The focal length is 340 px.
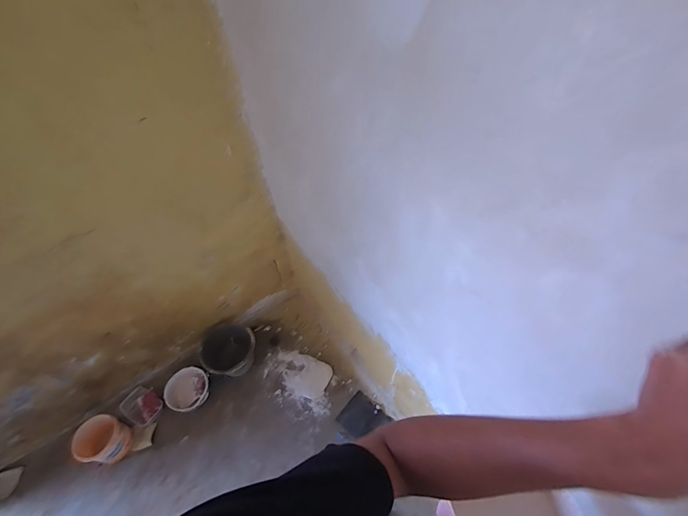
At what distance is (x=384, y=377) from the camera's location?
1.480 metres

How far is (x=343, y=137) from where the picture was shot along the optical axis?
923 millimetres

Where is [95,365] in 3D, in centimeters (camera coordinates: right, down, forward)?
(-96.9, 42.0, 132.7)

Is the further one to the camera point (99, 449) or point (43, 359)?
point (99, 449)

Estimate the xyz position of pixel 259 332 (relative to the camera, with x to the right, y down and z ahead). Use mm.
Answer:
(-423, 378, 1711)

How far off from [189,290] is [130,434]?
2.080ft

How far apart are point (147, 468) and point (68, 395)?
0.431 m

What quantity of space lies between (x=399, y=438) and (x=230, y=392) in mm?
1365

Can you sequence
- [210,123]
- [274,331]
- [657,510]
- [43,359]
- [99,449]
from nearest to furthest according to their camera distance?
[657,510], [210,123], [43,359], [99,449], [274,331]

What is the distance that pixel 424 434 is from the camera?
0.345 metres

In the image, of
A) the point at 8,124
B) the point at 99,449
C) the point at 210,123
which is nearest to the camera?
the point at 8,124

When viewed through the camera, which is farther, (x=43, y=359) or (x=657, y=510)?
(x=43, y=359)

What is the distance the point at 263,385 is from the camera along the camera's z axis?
5.037ft

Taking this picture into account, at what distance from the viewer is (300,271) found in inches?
65.50

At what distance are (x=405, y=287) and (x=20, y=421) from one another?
5.060 ft

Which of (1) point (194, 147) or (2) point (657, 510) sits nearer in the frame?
(2) point (657, 510)

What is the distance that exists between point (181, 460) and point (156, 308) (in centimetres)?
64.8

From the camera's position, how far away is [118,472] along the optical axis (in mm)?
1389

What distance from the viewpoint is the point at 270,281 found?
164.0 cm

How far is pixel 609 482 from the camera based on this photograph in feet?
0.792

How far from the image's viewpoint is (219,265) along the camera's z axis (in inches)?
55.44

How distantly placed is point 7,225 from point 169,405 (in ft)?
3.188

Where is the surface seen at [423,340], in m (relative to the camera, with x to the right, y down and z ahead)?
(0.199, 0.207, 0.844)
